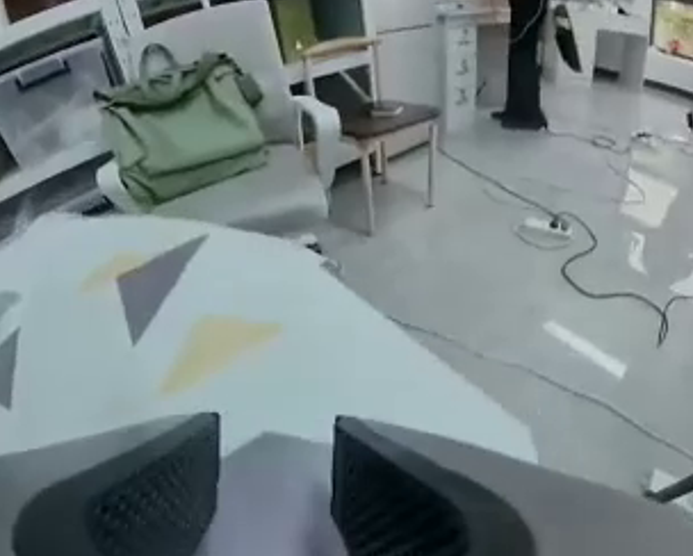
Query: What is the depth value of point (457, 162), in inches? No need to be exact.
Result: 70 inches
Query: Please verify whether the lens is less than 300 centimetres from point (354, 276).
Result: yes
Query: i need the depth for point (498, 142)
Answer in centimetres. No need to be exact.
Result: 195 centimetres
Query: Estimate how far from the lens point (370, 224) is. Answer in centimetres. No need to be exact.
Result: 135 centimetres
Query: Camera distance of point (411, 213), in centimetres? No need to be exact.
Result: 145 centimetres
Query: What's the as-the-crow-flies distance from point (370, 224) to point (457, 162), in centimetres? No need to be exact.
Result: 77 centimetres
